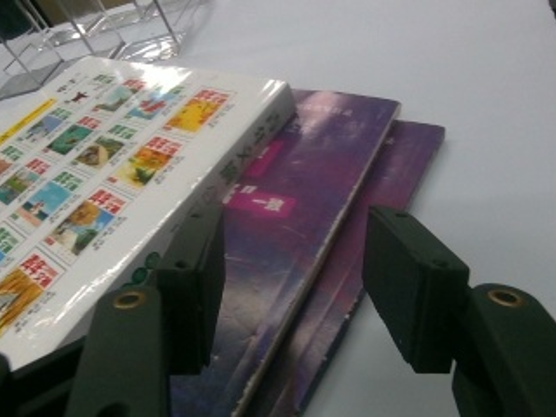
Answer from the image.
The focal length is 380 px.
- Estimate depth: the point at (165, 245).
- Around 15.0 centimetres.
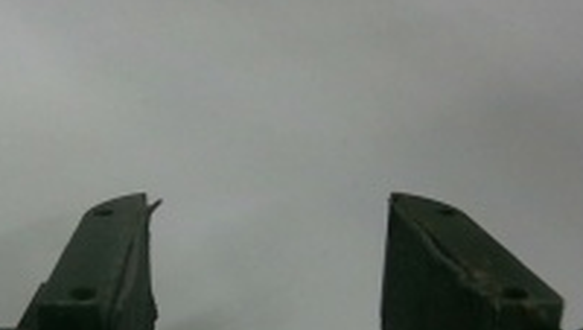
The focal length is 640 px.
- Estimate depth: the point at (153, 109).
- Around 16.9 centimetres.
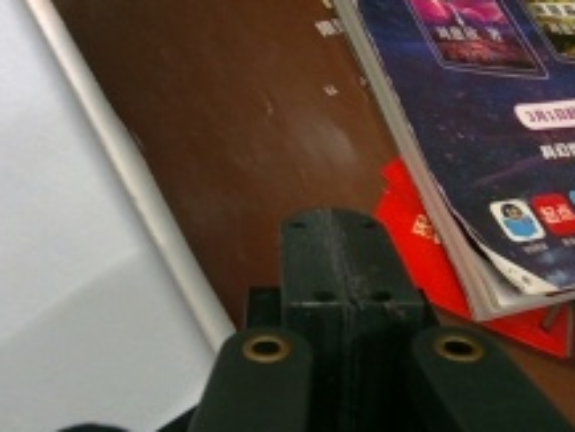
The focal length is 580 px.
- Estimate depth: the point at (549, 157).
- Around 16.5 centimetres.
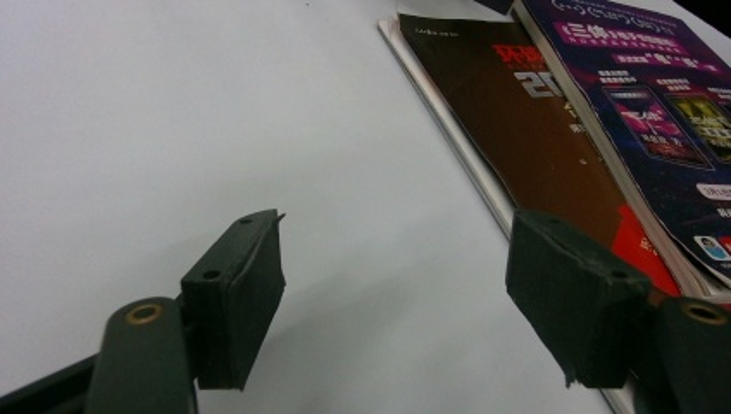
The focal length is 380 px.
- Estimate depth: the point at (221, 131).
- Around 15.5 centimetres.
